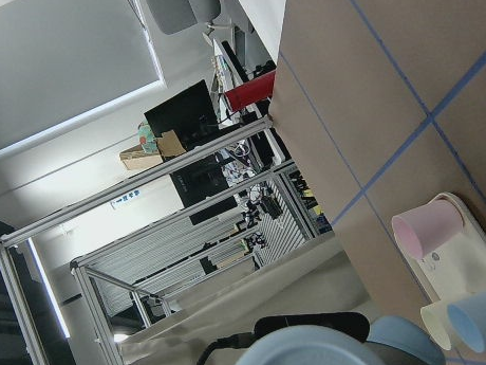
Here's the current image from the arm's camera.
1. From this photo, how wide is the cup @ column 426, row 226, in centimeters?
6.3 cm
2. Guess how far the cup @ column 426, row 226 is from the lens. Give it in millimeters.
719 mm
